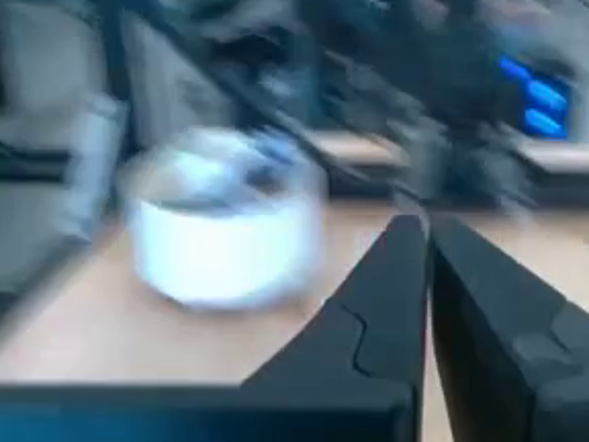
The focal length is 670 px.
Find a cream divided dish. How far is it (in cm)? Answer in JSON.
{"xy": [223, 199], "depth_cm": 50.7}
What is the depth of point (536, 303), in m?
0.074
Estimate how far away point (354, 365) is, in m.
0.061
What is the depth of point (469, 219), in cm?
69.4
